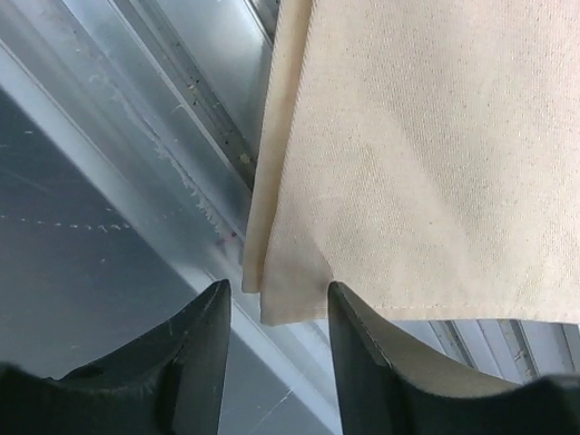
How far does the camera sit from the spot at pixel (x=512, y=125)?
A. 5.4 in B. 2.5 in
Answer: A
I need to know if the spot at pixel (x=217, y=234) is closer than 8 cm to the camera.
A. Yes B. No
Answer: B
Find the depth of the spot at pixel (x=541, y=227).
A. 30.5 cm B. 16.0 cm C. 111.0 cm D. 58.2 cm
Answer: B
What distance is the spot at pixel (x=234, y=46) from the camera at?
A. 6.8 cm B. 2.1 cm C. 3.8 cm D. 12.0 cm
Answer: D
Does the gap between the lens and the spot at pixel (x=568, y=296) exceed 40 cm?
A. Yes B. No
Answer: B
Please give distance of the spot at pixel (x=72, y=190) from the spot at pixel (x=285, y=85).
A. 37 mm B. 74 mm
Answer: B
